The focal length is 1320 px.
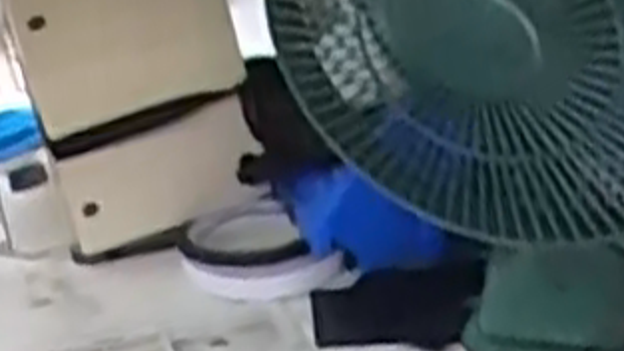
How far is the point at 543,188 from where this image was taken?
1.996 ft

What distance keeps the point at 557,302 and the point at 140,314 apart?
0.26m

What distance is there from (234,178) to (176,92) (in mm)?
76

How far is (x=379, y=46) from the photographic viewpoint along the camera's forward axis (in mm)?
655

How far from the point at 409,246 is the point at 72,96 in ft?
0.71

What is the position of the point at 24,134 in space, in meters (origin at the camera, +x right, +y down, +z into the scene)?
(-0.220, -0.031, 1.003)

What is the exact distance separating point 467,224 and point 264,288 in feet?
0.63

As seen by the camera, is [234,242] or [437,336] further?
[234,242]

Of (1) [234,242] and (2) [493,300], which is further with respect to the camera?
(1) [234,242]

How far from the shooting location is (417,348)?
2.385 feet

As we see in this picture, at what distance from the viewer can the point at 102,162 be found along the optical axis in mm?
816

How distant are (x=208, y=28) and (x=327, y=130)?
92 mm

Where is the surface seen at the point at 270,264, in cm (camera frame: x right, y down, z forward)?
(-2.6, 5.4, 81.0)

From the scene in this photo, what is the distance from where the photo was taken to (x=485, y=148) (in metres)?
0.60

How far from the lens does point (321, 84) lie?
66.9 cm

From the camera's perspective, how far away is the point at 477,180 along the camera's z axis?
0.62 metres

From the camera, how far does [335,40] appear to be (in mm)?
642

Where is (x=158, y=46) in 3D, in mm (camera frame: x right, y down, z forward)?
(-87, -73, 746)

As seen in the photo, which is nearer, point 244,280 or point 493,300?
point 493,300

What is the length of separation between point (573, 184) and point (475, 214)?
0.196 feet

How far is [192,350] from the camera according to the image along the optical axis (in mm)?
758
